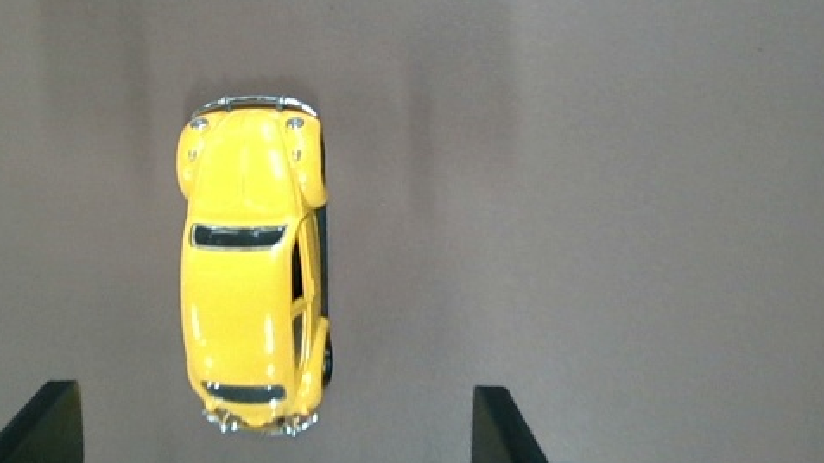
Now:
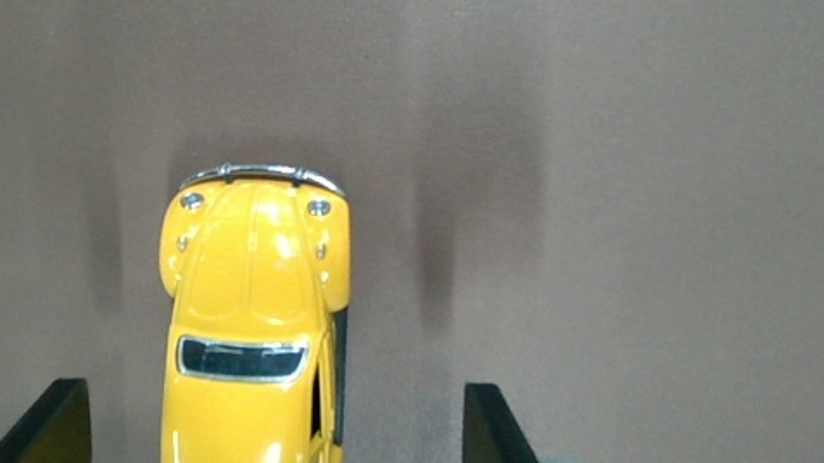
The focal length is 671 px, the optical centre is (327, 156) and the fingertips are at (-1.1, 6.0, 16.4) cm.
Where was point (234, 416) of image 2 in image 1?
[233, 279]
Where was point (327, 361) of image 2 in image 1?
[306, 242]
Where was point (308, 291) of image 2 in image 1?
[287, 185]
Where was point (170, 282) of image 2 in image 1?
[185, 186]
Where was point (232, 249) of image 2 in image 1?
[229, 158]
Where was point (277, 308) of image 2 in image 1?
[264, 200]
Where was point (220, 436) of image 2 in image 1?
[223, 294]
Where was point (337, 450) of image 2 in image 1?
[323, 318]
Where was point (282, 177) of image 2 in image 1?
[268, 104]
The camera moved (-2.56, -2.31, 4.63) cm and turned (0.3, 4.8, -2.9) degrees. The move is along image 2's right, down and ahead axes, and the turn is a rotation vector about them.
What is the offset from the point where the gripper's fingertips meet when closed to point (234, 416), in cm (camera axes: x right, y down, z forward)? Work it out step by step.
In image 1: (233, 279)
Lens distortion: small
Corrected for the turn = (233, 279) rotated by (-0.3, -4.8, 2.9) degrees = (168, 278)
Parallax in y = 278 − 416 = -138 px
Pixels from centre = 278 − 156 = 122 px
Depth = (focal length × move down − pixels from centre × move ahead) / parallax = (671 × (-2.31) − 122 × 4.63) / (-138) = (-1550.01 − 564.86) / (-138) = -2114.87 / (-138) = 15.3 cm
Right of the camera = (x − centre x) × depth / focal length = (234 − 327) × 15.3 / 671 = -2.1 cm
Down from the camera = (y − centre y) × depth / focal length = (416 − 156) × 15.3 / 671 = 5.9 cm
From the fingertips = (right, down, depth) − fingertips = (-2.1, 5.9, 15.3) − (-1.1, 6.0, 16.4) = (-1.0, -0.1, -1.1) cm
Would the fingertips close on that exact spot? yes
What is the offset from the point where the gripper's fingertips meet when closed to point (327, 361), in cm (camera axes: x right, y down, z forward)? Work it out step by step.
In image 1: (306, 242)
Lens distortion: small
Corrected for the turn = (306, 242) rotated by (-0.3, -4.8, 2.9) degrees = (245, 244)
Parallax in y = 244 − 361 = -117 px
Pixels from centre = 244 − 156 = 88 px
Depth = (focal length × move down − pixels from centre × move ahead) / parallax = (671 × (-2.31) − 88 × 4.63) / (-117) = (-1550.01 − 407.44) / (-117) = -1957.45 / (-117) = 16.7 cm
Right of the camera = (x − centre x) × depth / focal length = (327 − 327) × 16.7 / 671 = 0.0 cm
Down from the camera = (y − centre y) × depth / focal length = (361 − 156) × 16.7 / 671 = 5.1 cm
From the fingertips = (right, down, depth) − fingertips = (0.0, 5.1, 16.7) − (-1.1, 6.0, 16.4) = (1.1, -0.9, 0.3) cm
Would the fingertips close on that exact spot? maybe
